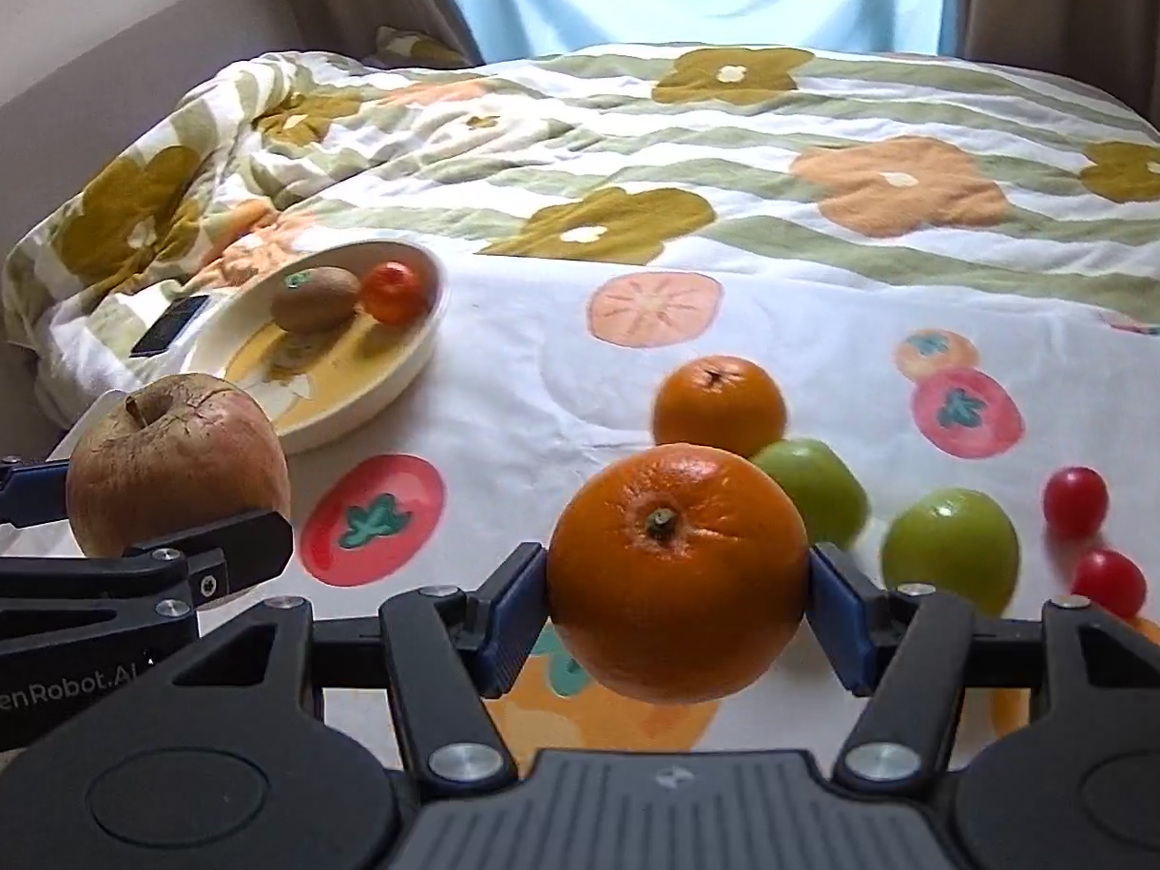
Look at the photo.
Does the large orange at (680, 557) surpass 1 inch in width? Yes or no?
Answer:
yes
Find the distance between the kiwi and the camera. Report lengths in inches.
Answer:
16.3 inches
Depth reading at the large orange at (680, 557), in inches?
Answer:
4.6 inches
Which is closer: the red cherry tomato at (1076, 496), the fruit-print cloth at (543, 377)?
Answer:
the red cherry tomato
